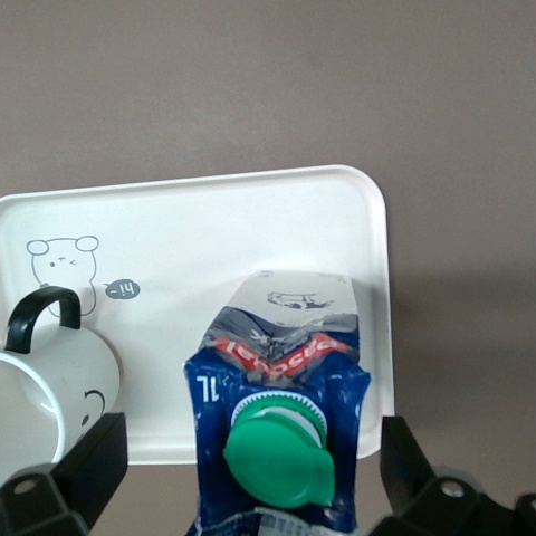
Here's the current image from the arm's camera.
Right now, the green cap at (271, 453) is 3.6 cm from the gripper tips.
